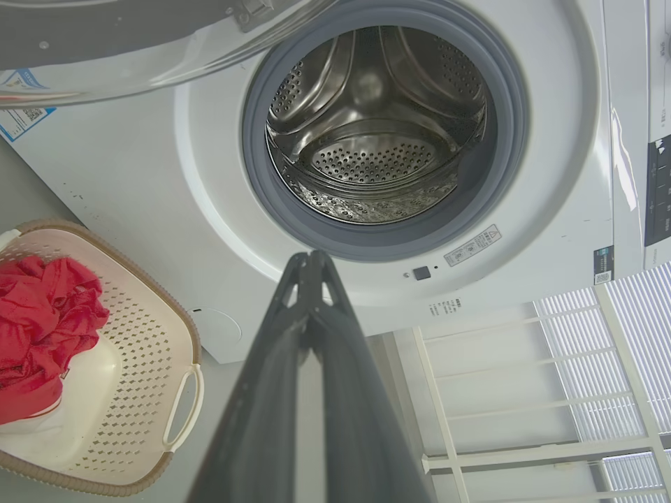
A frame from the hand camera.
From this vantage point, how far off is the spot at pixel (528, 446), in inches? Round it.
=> 63 in.
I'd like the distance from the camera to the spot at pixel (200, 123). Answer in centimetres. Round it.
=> Estimated at 43 cm.
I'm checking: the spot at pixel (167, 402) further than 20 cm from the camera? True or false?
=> true
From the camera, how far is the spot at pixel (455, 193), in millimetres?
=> Maybe 492 mm.
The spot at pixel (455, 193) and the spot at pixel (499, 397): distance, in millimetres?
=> About 1565 mm apart.
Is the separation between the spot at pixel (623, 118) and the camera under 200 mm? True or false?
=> false
